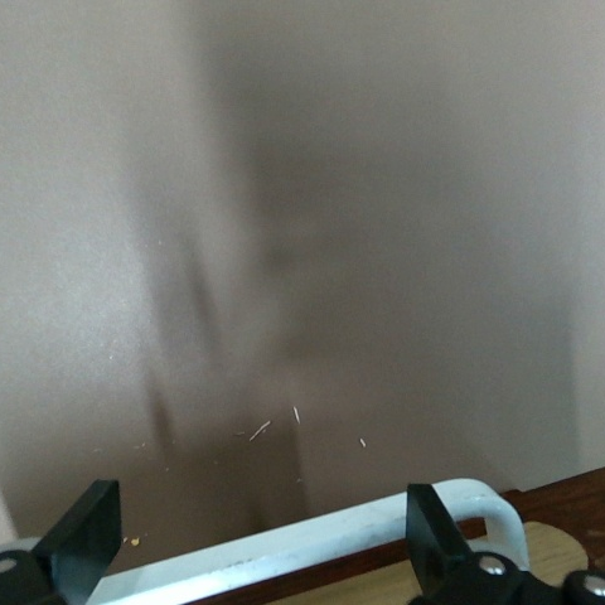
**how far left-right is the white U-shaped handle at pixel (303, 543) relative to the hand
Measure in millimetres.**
The left/right displacement of the white U-shaped handle at pixel (303, 543) relative to the tool tip is 13 mm right.

